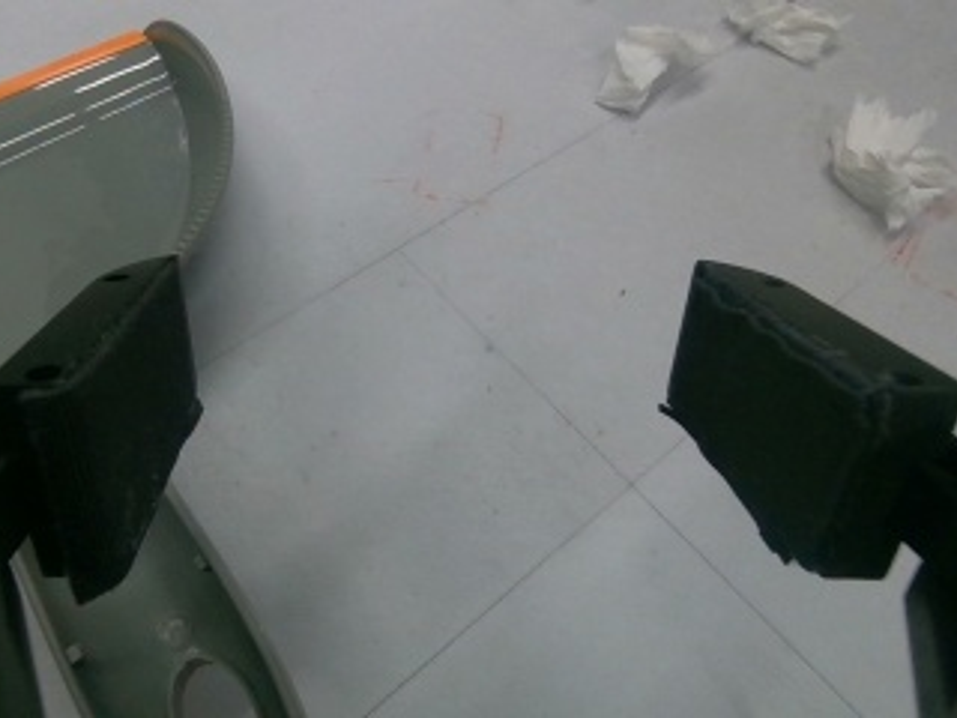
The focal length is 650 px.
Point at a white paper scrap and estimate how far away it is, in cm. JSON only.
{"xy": [895, 175], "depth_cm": 19.2}
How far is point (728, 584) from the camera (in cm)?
14.5
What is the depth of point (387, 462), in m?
0.160
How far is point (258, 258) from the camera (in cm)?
19.3
